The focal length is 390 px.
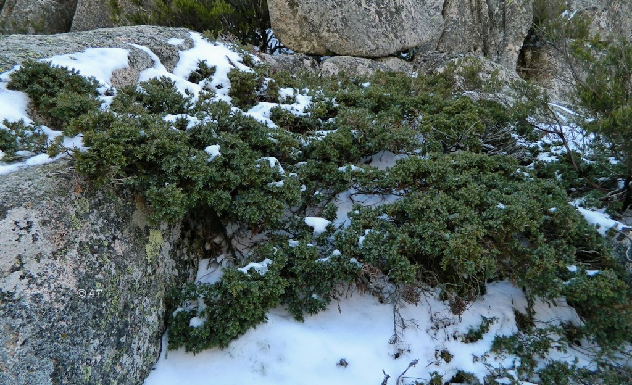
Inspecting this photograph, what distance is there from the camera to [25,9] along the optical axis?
851 cm

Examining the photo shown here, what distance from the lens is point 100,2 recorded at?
8.41 m

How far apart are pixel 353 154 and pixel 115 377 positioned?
2911 mm

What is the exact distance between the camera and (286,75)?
5.37 m

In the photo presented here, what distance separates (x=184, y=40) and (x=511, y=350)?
16.6 ft

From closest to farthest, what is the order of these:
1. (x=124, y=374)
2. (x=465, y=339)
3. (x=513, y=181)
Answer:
(x=124, y=374) → (x=465, y=339) → (x=513, y=181)

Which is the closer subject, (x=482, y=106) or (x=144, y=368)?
(x=144, y=368)

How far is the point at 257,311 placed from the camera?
301 centimetres

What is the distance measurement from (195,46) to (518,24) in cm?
809

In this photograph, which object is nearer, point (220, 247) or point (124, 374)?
point (124, 374)

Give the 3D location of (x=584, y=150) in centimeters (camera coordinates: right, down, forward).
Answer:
(295, -47, 425)

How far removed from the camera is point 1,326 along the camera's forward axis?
7.02 feet

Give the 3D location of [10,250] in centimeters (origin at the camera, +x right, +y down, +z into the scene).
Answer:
(-181, 34, 229)

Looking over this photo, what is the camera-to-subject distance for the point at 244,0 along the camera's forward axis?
781 cm

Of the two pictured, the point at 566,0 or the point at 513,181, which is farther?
the point at 566,0

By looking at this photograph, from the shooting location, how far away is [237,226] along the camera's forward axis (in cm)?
388

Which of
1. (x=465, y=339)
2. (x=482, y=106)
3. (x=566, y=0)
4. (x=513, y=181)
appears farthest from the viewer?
(x=566, y=0)

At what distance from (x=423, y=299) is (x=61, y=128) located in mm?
3479

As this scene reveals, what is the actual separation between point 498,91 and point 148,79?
4388 millimetres

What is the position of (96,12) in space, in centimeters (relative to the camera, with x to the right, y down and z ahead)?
(-476, -392, 838)

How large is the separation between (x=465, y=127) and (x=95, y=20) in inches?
321

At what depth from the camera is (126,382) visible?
271cm

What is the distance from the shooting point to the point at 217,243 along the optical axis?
3828 millimetres
